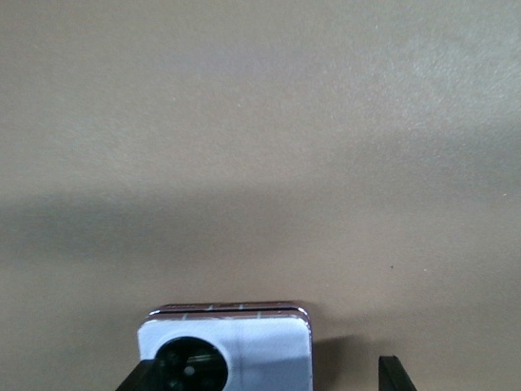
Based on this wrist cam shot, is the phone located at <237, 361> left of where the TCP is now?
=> yes
